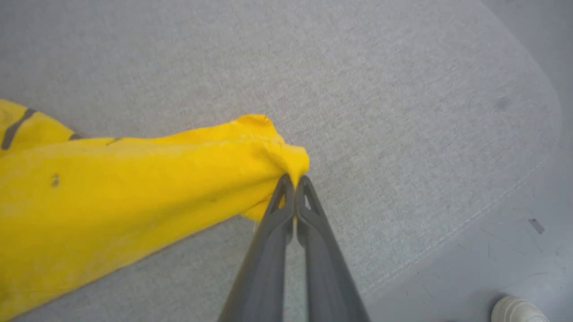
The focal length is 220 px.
**What depth does the camera see the surface at (97, 310) at?**
About 12.3 centimeters

**Tell which is farther away: the surface at (372, 278) or the table at pixel (403, 90).**
The table at pixel (403, 90)

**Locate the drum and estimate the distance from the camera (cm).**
Can't see any drum

